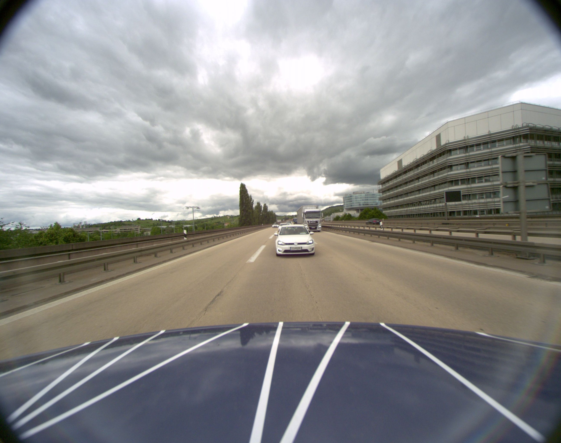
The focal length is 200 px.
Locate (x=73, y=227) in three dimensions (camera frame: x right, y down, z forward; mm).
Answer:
(-35466, 681, 33509)

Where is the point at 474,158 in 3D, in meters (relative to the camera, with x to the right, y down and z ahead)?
(49.90, -16.91, 50.90)

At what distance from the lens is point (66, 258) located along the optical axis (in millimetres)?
6439

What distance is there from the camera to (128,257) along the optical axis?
7365 mm

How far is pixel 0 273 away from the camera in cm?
493

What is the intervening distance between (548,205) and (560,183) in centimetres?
7850

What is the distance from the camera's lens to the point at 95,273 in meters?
7.07

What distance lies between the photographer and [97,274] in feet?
23.0

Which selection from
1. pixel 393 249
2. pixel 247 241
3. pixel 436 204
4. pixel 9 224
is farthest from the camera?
pixel 436 204

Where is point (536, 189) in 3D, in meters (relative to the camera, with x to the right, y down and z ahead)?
(8.08, -1.08, 6.25)

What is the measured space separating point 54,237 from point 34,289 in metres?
39.4

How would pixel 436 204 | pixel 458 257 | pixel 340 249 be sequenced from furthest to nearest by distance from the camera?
1. pixel 436 204
2. pixel 340 249
3. pixel 458 257

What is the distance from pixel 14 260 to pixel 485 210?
248 feet

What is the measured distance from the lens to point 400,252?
9496 millimetres

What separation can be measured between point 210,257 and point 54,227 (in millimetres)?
40798

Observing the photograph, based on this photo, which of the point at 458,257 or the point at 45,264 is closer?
the point at 45,264

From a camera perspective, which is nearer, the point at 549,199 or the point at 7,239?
the point at 549,199

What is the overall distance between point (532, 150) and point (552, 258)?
72.4 metres

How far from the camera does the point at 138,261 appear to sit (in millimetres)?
9328

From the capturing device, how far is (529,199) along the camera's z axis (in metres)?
6.22

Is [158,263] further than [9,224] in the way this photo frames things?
No

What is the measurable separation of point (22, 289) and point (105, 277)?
7.19ft

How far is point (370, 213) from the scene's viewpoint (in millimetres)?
68191
